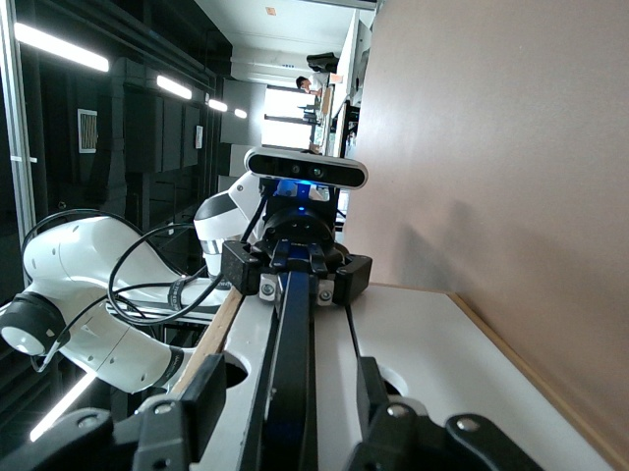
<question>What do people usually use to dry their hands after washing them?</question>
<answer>A towel</answer>
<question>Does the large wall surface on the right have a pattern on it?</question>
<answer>No, it is a plain pinkish-beige surface with only soft shadows on it.</answer>
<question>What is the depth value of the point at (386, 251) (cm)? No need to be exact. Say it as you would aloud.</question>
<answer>Seventy centimetres.</answer>
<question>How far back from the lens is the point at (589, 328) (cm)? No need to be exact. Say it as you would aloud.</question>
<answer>Twenty centimetres.</answer>
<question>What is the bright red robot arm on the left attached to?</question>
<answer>The robot arm is white, not red.</answer>
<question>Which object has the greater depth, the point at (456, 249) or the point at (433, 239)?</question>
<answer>The point at (433, 239).</answer>
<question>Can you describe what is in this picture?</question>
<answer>A sideways view of a robotics workspace shows a white robot arm with black cables, a black gripper with a camera mounted on it, a white tabletop, and a person in the background.</answer>
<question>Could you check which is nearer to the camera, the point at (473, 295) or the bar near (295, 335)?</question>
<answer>The bar near (295, 335).</answer>
